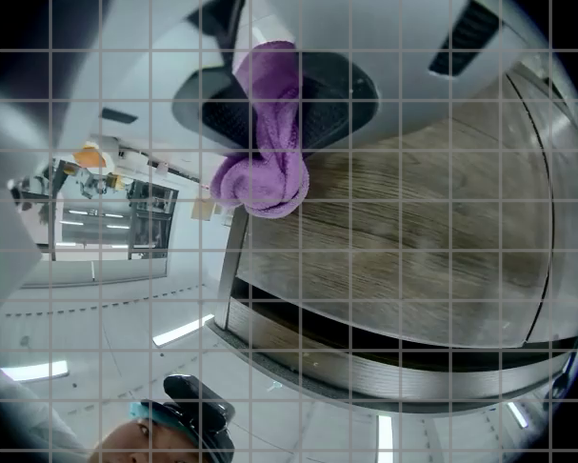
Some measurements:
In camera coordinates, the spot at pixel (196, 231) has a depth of 136.9 inches.
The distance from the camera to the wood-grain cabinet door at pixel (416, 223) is 3.4 inches.
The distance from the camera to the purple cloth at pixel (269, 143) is 3.2 inches.
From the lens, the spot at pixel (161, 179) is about 92.9 inches away.
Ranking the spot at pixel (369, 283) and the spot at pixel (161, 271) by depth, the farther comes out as the spot at pixel (161, 271).
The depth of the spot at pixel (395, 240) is 3.7 inches.
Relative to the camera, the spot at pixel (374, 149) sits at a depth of 4.0 inches.
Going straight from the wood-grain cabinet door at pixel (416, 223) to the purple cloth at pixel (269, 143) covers 4.6 inches.
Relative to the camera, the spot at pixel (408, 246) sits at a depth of 3.5 inches.
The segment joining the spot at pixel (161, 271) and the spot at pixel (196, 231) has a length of 55.2 inches.
